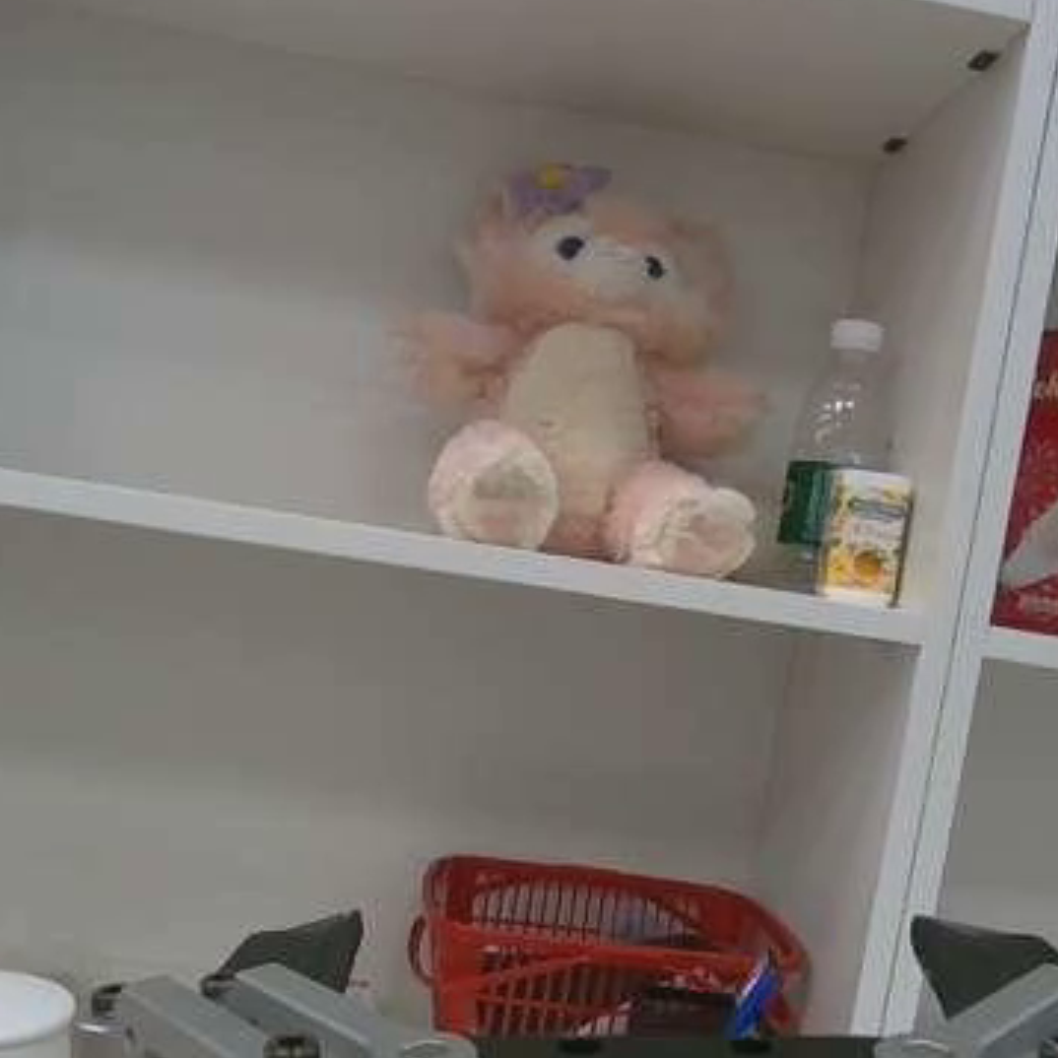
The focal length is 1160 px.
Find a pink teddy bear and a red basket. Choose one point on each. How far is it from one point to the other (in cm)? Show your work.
Pink teddy bear: at (583, 338), depth ≈ 74.2 cm
Red basket: at (539, 944), depth ≈ 69.7 cm
Difference across the image ≈ 37.9 cm
Depth difference = 74.2 − 69.7 = 4.5 cm
Straight-line distance = √(difference across the image² + depth difference²) = √(37.9² + 4.5²) = 38.2 cm
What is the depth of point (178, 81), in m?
0.80
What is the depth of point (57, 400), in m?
0.81
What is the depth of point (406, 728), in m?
0.86
